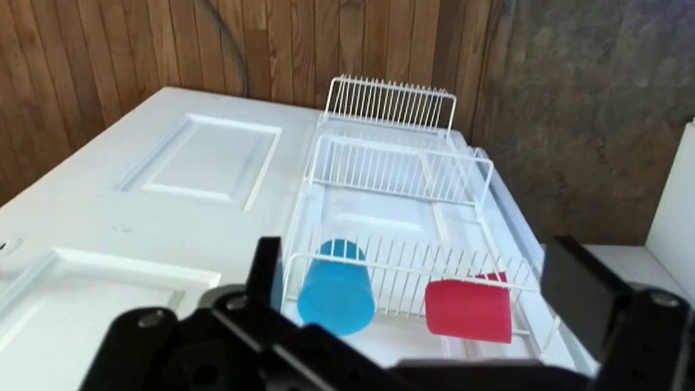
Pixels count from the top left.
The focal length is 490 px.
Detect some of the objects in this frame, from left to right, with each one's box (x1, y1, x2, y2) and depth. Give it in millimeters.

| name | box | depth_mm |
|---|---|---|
| white wire rack | [285, 226, 559, 356] | 746 |
| blue cup | [297, 239, 375, 336] | 468 |
| white wire rack | [308, 135, 494, 210] | 994 |
| white wire rack | [322, 75, 456, 134] | 1224 |

